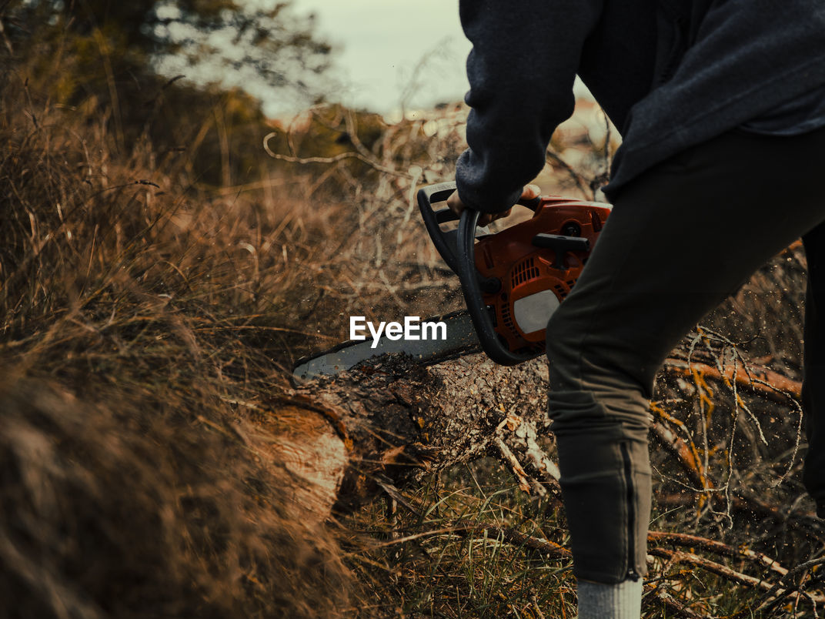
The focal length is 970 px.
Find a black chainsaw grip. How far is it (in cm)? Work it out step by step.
Pixel: (475, 294)
Opposite edges: (462, 213), (499, 363)
Apparent span = √((499 - 462)² + (363 - 213)²) = 154 px
Physical span ≈ 21.0 cm
Depth = focal length × physical span / apparent span = 970 × 21.0 / 154 = 132.3 cm
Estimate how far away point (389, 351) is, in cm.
141.1
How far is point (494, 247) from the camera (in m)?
1.381
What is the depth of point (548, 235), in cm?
132.4
